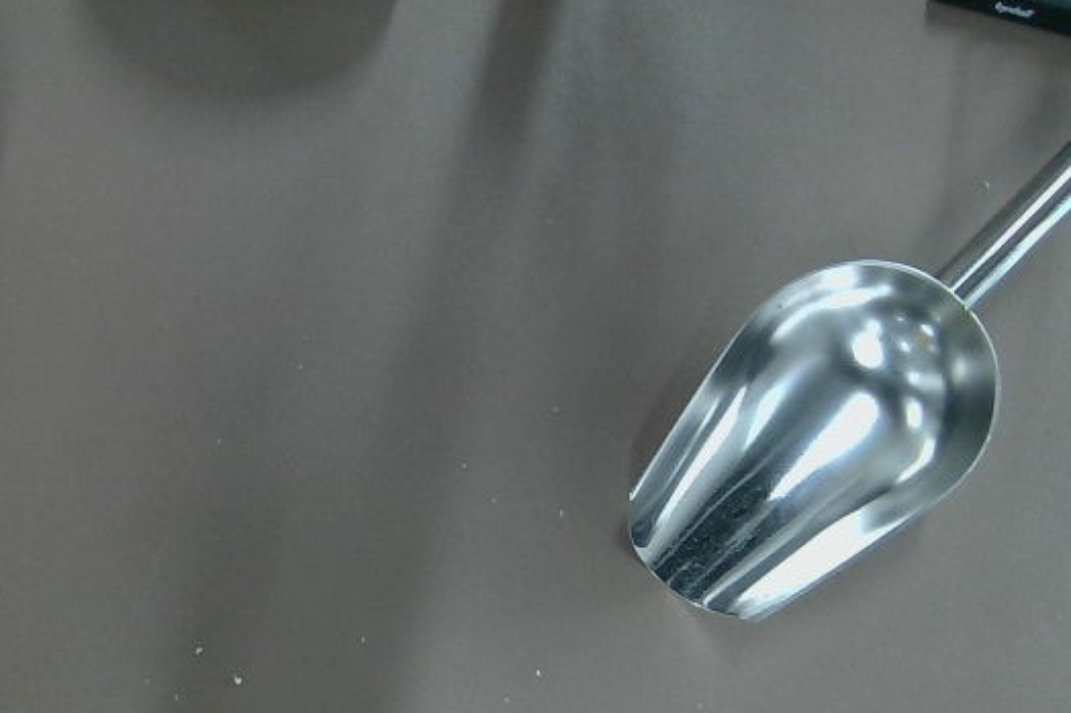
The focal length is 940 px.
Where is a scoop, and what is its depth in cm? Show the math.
Location: (841, 413)
Endpoints: (844, 264), (976, 459)
Size in the image = √((976 − 844)² + (459 − 264)²) = 235 px
Physical size ≈ 8.7 cm
Distance = focal length × physical size ÷ size in the image = 940 × 8.7 ÷ 235 = 34.8 cm
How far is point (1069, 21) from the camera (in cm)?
38.7
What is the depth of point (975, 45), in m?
0.395
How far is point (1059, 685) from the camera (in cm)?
37.3
